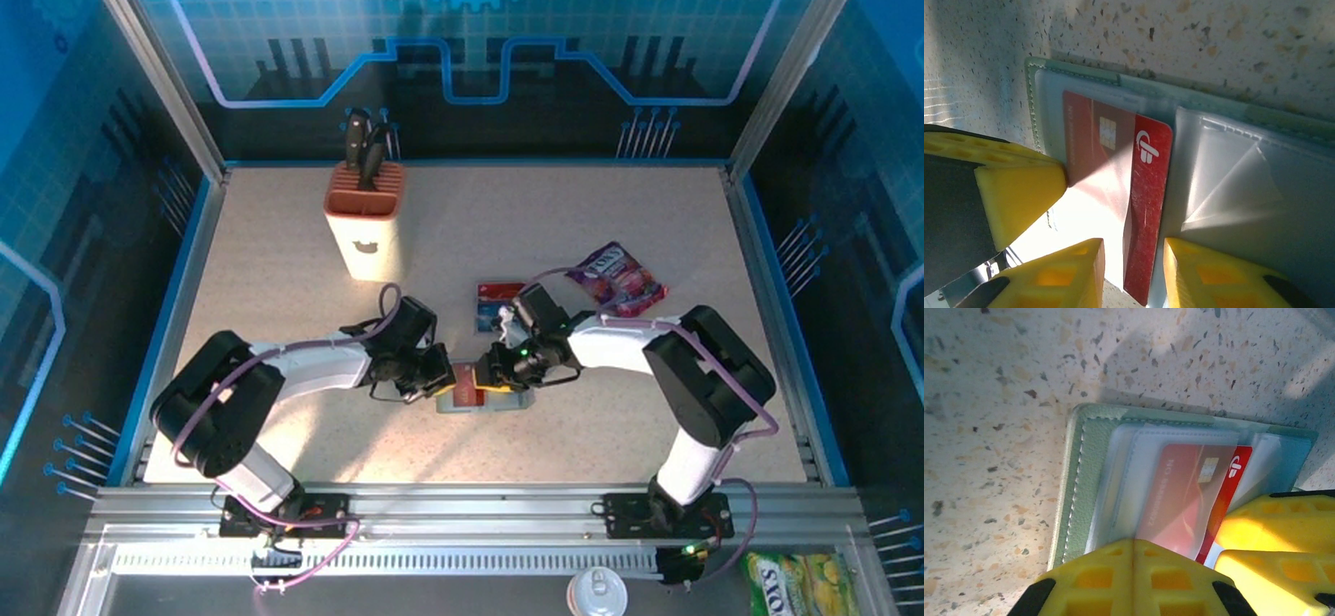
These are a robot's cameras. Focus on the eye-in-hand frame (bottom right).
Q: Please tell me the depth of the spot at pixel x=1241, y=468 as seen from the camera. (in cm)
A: 11.4
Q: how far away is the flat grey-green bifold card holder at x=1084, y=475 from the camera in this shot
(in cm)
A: 7.5
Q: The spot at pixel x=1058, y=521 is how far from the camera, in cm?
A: 7.9
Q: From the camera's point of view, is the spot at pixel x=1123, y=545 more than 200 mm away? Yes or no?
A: No.
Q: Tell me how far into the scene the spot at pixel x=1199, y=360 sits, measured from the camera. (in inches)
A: 3.3
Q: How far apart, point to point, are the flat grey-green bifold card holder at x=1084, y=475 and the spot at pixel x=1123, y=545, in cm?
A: 2.8
